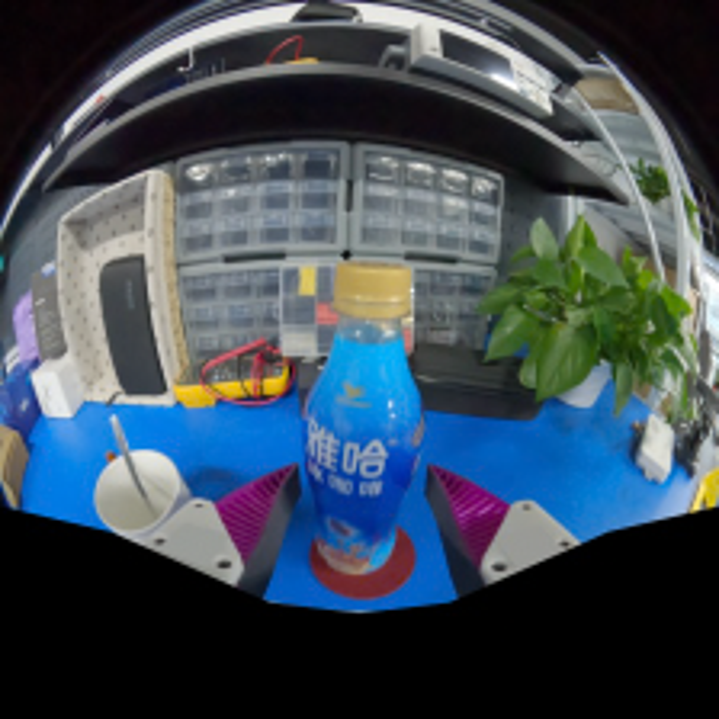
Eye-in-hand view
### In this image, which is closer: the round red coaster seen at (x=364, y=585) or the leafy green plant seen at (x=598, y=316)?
round red coaster

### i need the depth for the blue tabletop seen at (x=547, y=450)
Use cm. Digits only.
30.3

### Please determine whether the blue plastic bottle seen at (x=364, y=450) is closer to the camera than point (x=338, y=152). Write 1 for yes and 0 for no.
1

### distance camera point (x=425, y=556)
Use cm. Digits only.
19.2

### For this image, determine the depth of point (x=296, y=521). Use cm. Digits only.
22.2

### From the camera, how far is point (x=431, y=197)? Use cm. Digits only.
39.3

